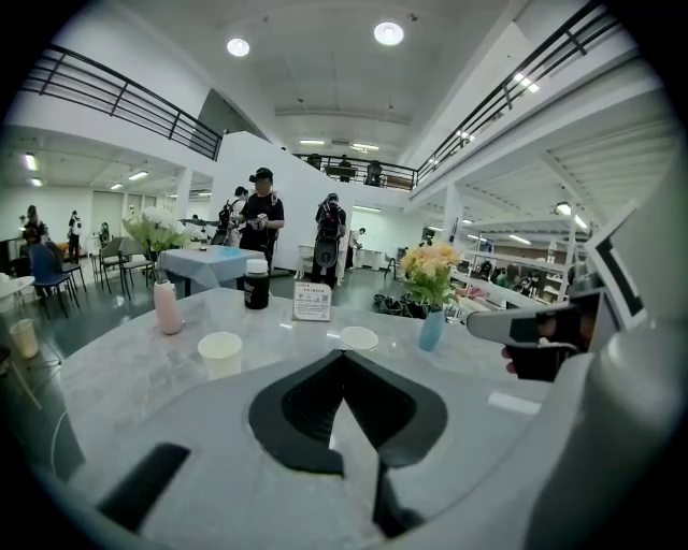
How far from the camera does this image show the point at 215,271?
0.934 meters

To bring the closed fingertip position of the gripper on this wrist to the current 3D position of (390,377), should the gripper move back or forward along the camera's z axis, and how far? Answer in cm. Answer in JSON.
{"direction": "back", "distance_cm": 4.1}

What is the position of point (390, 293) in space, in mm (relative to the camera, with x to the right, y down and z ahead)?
(1028, 503, 3509)

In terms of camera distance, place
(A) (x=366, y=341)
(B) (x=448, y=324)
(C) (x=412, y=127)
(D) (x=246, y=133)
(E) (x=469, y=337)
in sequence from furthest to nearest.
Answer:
1. (C) (x=412, y=127)
2. (D) (x=246, y=133)
3. (B) (x=448, y=324)
4. (E) (x=469, y=337)
5. (A) (x=366, y=341)

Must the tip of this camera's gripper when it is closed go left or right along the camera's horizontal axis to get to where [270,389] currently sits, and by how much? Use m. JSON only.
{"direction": "left", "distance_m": 0.039}

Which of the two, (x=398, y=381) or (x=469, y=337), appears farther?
(x=469, y=337)

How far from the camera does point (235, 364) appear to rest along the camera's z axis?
0.218 m

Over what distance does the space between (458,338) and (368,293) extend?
109.78 inches

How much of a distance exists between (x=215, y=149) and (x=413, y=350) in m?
5.686

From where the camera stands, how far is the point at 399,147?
4.425m

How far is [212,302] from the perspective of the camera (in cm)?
46.6

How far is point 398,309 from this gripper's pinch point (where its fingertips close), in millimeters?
2417

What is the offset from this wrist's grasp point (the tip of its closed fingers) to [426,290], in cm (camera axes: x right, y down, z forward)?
(19.6, -0.5, 26.9)

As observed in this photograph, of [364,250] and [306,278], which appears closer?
[306,278]

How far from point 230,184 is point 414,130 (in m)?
5.666

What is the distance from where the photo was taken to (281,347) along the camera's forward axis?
0.348 metres

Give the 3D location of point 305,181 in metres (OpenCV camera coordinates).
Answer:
(-0.876, -2.058, 3.379)

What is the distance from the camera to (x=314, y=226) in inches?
138.43

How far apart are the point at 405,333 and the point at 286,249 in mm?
3460

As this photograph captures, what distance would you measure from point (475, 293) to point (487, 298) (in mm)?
283

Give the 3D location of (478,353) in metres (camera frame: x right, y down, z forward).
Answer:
(0.419, 0.259, 0.389)

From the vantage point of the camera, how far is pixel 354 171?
15.526ft

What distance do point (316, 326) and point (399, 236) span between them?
5.475 metres

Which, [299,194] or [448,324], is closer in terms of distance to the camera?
[448,324]

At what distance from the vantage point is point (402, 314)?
7.374 feet

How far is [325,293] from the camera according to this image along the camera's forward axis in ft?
1.677

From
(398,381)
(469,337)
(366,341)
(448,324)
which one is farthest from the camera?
(448,324)
